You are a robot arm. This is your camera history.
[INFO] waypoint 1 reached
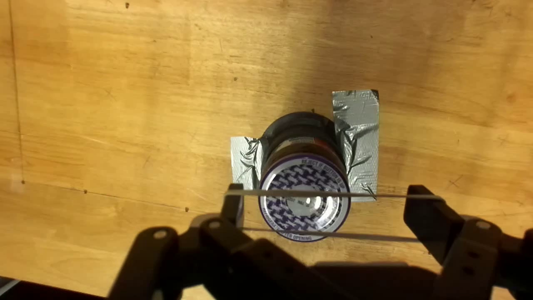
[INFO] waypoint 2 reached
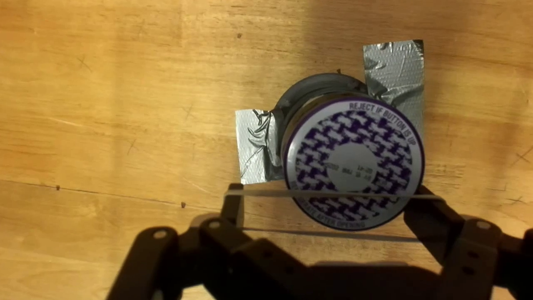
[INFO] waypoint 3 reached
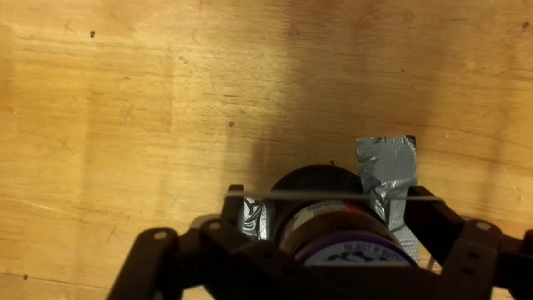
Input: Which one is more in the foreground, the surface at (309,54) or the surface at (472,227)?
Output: the surface at (472,227)
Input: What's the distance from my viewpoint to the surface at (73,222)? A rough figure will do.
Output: 28 cm
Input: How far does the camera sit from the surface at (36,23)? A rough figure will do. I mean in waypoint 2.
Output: 29 cm
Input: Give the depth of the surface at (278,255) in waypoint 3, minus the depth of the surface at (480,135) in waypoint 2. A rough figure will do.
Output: -17 cm
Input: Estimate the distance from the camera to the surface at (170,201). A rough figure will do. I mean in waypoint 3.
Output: 27 cm
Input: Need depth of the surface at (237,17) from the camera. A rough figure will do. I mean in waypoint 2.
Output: 27 cm
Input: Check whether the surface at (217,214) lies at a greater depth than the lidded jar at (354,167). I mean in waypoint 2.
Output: yes
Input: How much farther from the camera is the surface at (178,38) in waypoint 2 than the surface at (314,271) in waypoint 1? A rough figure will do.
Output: 19 cm
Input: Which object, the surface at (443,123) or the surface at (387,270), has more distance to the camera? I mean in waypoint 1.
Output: the surface at (443,123)
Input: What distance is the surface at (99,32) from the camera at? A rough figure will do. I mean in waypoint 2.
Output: 28 cm
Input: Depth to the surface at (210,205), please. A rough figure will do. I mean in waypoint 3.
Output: 27 cm
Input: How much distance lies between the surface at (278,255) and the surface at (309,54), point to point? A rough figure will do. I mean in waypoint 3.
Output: 20 cm
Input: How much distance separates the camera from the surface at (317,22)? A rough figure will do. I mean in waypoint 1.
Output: 32 cm
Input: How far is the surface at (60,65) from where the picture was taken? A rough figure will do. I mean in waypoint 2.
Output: 29 cm
